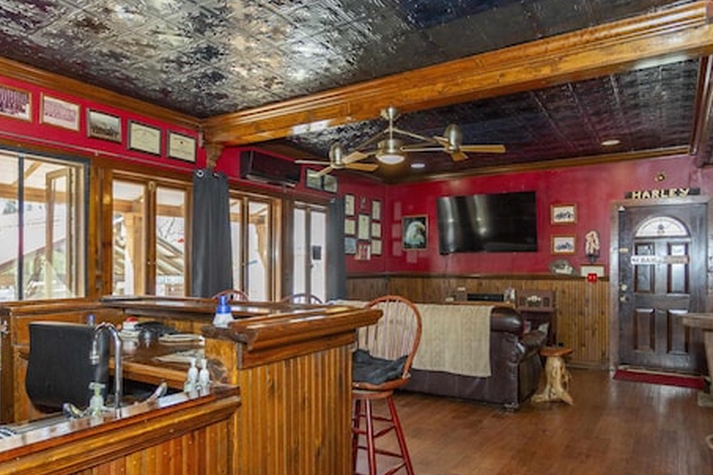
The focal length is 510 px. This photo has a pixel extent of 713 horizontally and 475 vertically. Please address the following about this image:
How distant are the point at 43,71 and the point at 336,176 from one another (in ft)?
13.2

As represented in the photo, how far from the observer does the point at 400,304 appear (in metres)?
2.99

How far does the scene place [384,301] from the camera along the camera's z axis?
297cm

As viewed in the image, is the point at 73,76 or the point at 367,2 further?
the point at 73,76

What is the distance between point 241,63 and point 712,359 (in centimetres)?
351

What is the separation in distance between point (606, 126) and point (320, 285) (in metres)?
3.98

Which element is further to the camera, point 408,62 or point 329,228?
point 329,228

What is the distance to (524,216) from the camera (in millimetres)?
7063

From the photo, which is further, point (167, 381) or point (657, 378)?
point (657, 378)

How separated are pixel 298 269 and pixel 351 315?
15.4 ft

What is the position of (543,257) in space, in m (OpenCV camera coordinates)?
(2.61, 0.28, 7.01)

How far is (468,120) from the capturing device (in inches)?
197

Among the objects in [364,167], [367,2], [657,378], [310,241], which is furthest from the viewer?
[310,241]

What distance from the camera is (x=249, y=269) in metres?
5.97

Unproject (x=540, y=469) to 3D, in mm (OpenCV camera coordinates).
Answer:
(1152, 1452, 3042)

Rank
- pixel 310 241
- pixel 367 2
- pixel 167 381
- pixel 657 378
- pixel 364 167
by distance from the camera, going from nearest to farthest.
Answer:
pixel 167 381, pixel 367 2, pixel 364 167, pixel 657 378, pixel 310 241

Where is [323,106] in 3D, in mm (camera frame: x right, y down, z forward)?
(-276, -1107, 4447)

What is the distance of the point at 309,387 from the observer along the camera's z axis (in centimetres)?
189

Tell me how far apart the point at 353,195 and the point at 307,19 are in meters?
4.62

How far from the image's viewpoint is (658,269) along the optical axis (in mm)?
6102

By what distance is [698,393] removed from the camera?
4.89 metres

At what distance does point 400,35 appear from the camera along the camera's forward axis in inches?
130

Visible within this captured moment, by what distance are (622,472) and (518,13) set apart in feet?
9.22
